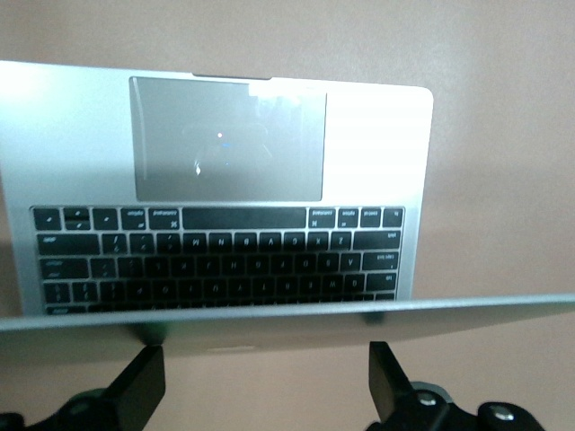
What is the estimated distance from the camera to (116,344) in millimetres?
166

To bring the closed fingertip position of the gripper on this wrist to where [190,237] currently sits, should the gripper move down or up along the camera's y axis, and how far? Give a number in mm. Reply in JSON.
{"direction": "up", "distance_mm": 49}

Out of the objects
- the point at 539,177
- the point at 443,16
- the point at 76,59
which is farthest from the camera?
the point at 539,177

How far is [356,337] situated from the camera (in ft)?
0.918

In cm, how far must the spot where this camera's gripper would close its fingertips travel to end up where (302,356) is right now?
15.2

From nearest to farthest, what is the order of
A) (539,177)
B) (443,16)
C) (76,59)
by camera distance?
(76,59) → (443,16) → (539,177)

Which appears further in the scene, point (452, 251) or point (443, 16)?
point (452, 251)

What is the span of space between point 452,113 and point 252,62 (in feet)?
0.533

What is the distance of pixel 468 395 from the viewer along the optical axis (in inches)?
13.51

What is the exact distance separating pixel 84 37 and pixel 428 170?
0.267 m

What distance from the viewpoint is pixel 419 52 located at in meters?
0.263

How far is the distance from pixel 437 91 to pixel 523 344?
0.261m

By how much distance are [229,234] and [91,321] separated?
0.471 feet

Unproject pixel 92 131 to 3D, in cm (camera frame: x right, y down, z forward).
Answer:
(-13.3, -5.9, 23.3)

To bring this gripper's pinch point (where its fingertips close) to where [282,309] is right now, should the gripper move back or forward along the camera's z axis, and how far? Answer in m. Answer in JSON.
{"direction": "back", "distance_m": 0.023}

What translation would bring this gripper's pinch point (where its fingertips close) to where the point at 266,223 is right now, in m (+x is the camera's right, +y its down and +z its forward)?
(-0.008, -0.059, 0.102)

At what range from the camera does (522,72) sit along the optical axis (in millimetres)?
280

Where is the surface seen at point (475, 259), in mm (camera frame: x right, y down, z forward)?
(166, 36, 310)

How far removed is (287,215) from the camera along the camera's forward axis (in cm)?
26.8

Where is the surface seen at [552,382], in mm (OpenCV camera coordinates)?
(271, 169, 358)

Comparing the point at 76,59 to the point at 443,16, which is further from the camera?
the point at 443,16

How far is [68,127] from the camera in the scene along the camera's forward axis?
0.230 meters

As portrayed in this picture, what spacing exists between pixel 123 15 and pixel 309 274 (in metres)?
0.225

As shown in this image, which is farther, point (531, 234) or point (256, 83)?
point (531, 234)

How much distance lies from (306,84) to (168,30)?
101mm

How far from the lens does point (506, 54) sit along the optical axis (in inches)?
10.80

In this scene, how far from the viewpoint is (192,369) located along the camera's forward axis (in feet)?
0.946
